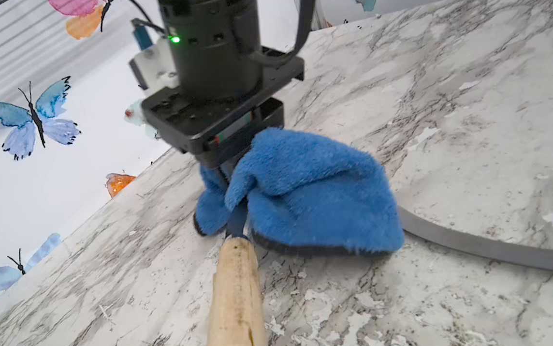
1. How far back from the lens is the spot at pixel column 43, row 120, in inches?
Roughly 17.9 inches.
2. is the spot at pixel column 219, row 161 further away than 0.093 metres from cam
yes
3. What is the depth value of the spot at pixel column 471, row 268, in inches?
Around 8.0 inches.
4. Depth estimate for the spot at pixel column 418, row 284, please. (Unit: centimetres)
Close to 20.4 centimetres.
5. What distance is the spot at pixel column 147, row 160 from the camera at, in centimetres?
About 56.4 centimetres.
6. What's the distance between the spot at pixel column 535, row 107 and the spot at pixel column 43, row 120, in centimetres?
It's about 56.7 centimetres.
